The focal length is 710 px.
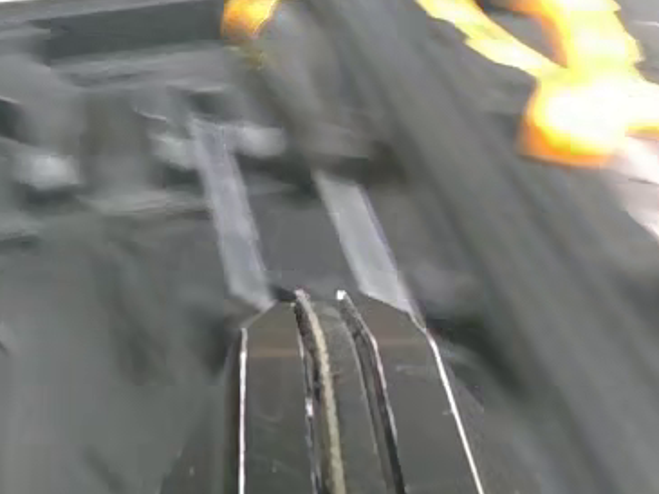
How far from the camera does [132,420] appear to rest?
0.125m

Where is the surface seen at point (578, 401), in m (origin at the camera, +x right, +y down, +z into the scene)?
(0.044, 0.027, 0.127)

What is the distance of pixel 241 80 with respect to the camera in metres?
0.203

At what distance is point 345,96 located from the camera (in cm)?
19.4

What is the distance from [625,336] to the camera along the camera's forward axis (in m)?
0.137

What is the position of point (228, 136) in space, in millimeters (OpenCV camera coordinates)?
(-27, -30, 188)

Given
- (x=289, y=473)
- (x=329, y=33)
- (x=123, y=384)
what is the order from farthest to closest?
(x=329, y=33) → (x=123, y=384) → (x=289, y=473)

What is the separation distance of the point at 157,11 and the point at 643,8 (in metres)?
0.154

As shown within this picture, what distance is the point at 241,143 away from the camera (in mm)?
186

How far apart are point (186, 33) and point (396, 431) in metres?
0.183

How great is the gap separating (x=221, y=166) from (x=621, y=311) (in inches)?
3.90

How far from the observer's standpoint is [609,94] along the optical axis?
19.5cm

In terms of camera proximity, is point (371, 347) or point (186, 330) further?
point (186, 330)

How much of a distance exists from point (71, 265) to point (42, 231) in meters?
0.017

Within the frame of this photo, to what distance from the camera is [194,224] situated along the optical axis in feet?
0.538

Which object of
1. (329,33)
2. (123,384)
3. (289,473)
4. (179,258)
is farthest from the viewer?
(329,33)

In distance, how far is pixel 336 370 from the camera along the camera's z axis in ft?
0.241

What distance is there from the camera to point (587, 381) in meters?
0.130

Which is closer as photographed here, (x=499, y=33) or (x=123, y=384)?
(x=123, y=384)

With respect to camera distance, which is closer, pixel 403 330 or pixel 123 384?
pixel 403 330

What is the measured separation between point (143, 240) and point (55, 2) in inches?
3.97

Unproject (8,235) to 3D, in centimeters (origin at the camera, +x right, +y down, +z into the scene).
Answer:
(-7.8, -0.3, 16.5)

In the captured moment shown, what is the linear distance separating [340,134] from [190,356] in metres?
0.074
